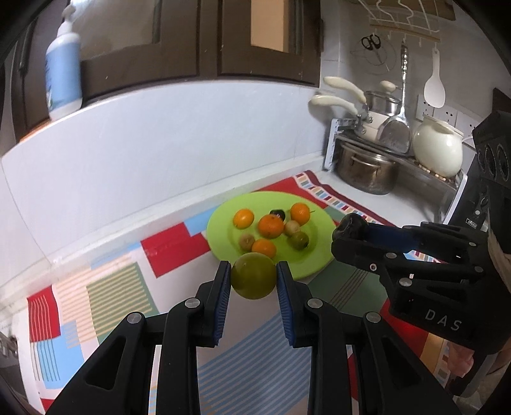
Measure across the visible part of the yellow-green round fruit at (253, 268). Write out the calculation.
True size ≈ 2.8 cm
Edges: (253, 252), (253, 299)
Size in the image = 299 - 252 = 47 px
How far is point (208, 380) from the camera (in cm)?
14.8
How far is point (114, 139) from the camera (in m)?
0.204
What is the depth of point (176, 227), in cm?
31.9
